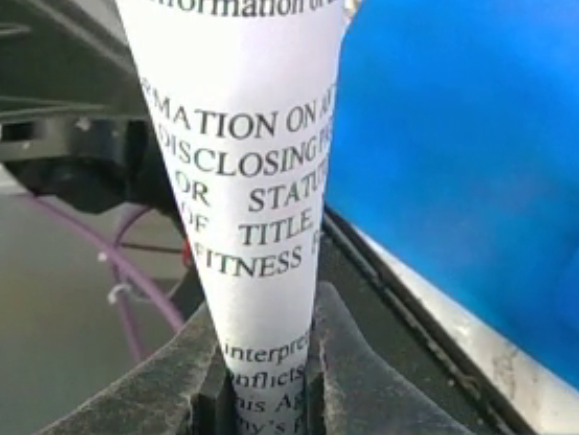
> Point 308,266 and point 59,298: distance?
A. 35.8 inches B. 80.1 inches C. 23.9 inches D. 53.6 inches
C. 23.9 inches
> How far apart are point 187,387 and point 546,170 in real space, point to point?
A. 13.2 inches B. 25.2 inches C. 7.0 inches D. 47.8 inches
A. 13.2 inches
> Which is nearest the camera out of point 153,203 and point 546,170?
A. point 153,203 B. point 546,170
B. point 546,170
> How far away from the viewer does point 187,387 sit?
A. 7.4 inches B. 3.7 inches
B. 3.7 inches
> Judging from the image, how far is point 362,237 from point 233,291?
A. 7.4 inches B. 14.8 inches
B. 14.8 inches
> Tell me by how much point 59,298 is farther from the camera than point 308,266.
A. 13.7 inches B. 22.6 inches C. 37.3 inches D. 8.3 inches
B. 22.6 inches
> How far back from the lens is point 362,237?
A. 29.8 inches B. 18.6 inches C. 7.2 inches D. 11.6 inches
B. 18.6 inches
